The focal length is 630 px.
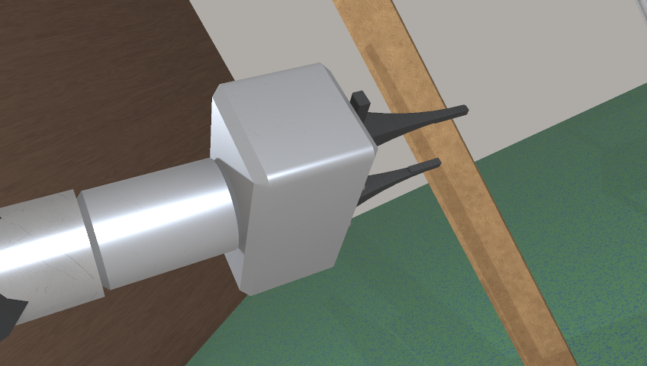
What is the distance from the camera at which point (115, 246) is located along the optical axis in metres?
0.267

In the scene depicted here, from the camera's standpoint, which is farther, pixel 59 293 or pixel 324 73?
pixel 324 73

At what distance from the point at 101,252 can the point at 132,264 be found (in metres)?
0.015

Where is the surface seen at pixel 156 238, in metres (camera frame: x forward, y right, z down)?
(0.273, -0.072, 0.024)

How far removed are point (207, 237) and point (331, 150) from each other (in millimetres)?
69

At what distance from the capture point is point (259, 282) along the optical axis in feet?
1.073

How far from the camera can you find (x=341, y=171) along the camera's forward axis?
0.271 meters

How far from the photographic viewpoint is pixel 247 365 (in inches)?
123.07

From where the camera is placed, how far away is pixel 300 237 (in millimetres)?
306

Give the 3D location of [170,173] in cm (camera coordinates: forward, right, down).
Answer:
(28.8, -7.0, -0.4)

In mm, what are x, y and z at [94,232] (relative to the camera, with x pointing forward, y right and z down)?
(264, -95, 20)

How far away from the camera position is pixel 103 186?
11.11 inches

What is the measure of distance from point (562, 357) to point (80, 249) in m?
1.318

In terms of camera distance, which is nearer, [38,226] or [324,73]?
[38,226]

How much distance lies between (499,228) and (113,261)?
44.98 inches

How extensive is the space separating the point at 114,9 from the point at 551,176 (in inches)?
116.26

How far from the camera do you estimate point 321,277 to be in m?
3.794

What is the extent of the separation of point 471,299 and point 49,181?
7.258 ft

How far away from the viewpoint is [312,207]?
28.6 cm

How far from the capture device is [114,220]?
268 mm
